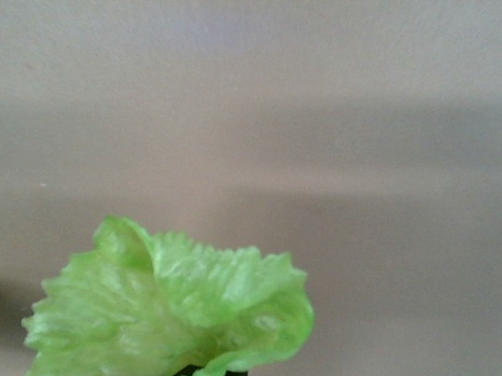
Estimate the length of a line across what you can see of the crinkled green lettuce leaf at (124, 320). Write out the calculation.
Actual span ≈ 8.0 cm
Opposite edges: (45, 297), (267, 362)
Apparent span = sqrt((267 - 45)^2 + (362 - 297)^2) = 231 px
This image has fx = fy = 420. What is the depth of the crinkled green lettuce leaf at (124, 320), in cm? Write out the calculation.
Depth = focal length * actual span / apparent span = 420 * 8.0 / 231 = 14.5 cm
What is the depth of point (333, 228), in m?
0.220
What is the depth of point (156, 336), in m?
0.143
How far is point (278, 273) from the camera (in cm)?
15.0
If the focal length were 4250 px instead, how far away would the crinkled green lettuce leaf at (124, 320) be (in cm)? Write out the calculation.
Depth = focal length * actual span / apparent span = 4250 * 8.0 / 231 = 147.2 cm
